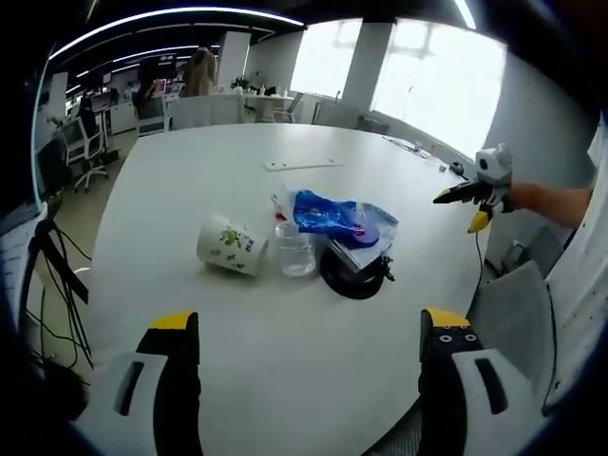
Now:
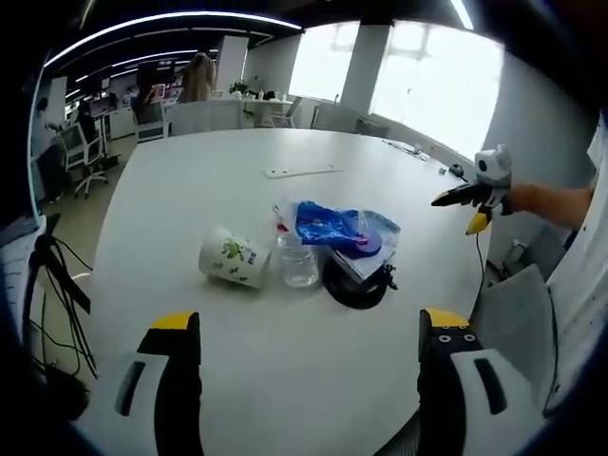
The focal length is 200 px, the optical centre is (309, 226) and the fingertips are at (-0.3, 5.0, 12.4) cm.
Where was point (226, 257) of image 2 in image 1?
[224, 244]
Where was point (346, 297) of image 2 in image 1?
[343, 287]
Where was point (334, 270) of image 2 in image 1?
[332, 260]
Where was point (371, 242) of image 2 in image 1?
[369, 233]
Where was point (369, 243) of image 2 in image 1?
[366, 234]
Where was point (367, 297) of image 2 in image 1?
[364, 287]
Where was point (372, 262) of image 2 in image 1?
[370, 253]
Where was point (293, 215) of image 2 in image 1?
[290, 204]
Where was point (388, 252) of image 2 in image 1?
[385, 244]
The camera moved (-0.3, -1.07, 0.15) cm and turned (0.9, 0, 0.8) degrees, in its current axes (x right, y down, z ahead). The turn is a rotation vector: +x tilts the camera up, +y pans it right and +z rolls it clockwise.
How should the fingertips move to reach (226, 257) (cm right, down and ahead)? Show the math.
Same point in image 1: (224, 244)
Lens distortion: small
With the camera's turn undone = (224, 244) rotated by (-0.9, 0, -0.8) degrees = (224, 248)
Disparity in y = 248 − 257 = -9 px, too small to triangulate
Estimated depth ≈ 22.8 cm
Right of the camera ≈ -10.1 cm
Down from the camera ≈ 3.9 cm
Offset = (right, down, depth) − fingertips = (-10.1, 3.9, 22.8) − (-0.3, 5.0, 12.4) = (-9.8, -1.1, 10.4) cm
Between the fingers? no
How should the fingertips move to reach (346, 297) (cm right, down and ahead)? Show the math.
Same point in image 1: (343, 287)
Lens distortion: small
With the camera's turn undone = (343, 287) rotated by (-0.9, 0, -0.8) degrees = (344, 290)
Disparity in y = 290 − 297 = -7 px, too small to triangulate
Estimated depth ≈ 27.2 cm
Right of the camera ≈ 5.3 cm
Down from the camera ≈ 10.3 cm
Offset = (right, down, depth) − fingertips = (5.3, 10.3, 27.2) − (-0.3, 5.0, 12.4) = (5.6, 5.3, 14.8) cm
Between the fingers? no
